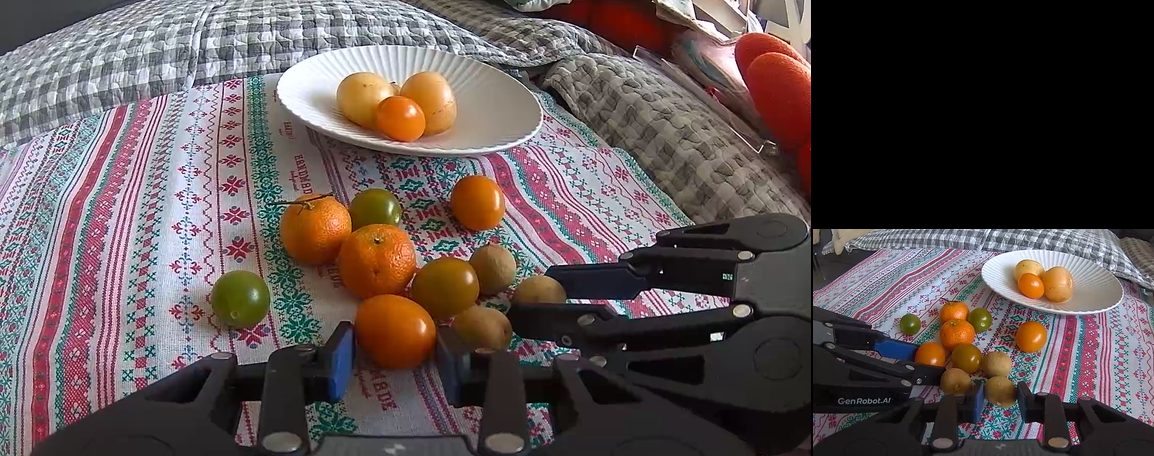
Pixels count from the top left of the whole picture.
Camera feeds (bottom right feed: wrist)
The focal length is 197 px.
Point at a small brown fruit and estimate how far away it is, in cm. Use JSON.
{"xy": [1000, 391], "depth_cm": 13.7}
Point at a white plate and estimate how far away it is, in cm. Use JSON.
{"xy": [1099, 288], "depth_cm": 26.6}
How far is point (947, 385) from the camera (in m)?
0.16
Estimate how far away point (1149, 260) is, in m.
0.37
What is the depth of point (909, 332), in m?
0.22
